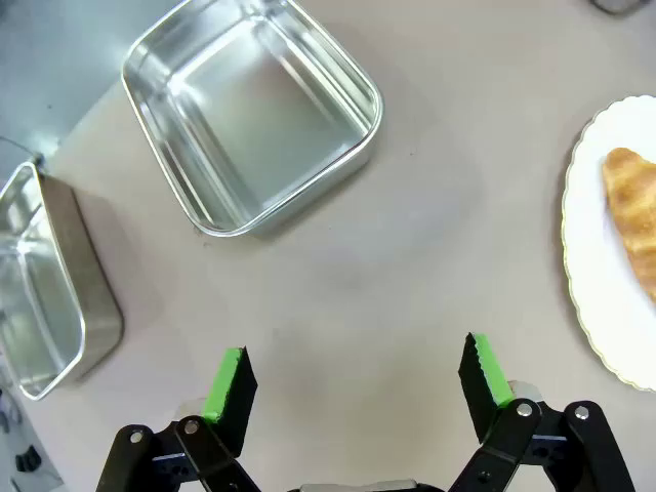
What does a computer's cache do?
It keeps often-used data close at hand so that it can be fetched faster.
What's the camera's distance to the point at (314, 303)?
0.241 m
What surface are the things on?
They are on a plain, light greyish-beige surface.
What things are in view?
Two empty metal pans, a scalloped white plate with a golden-brown pastry on it, and a black gripper with green fingertips are in view.
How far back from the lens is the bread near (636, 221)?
0.175 m
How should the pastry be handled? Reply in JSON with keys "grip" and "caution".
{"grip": "light, from both sides", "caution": "squeezing hard could crush it or make it flake"}
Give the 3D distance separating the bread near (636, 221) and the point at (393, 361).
0.183 m
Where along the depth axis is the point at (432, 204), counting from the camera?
0.232 m
